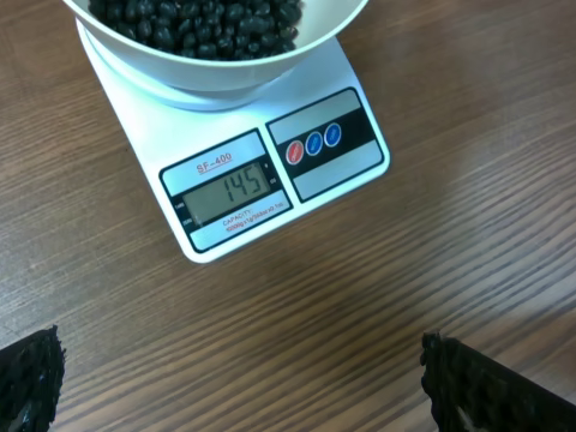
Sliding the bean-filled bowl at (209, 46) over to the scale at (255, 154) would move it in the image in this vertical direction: down.
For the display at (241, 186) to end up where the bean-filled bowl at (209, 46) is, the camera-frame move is 0.016 m left, 0.072 m up and 0.036 m back.
